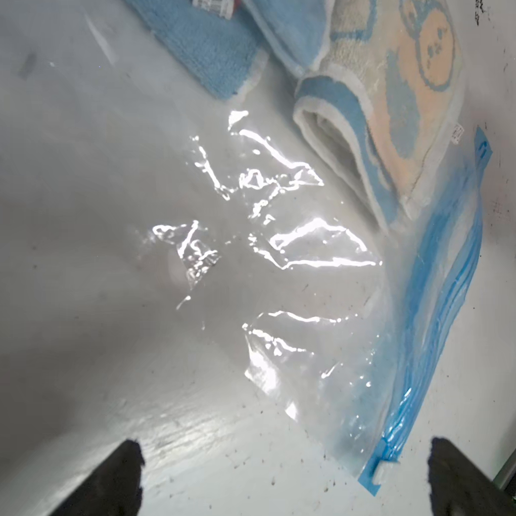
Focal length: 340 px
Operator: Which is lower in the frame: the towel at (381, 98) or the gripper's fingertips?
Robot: The gripper's fingertips.
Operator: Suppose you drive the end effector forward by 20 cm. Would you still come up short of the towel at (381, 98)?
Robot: No.
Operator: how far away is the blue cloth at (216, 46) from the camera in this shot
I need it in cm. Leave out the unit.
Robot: 13.7
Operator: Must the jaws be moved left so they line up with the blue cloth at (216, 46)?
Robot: Yes.
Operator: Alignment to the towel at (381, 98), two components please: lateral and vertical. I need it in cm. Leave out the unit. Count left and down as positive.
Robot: [-5.0, -7.9]
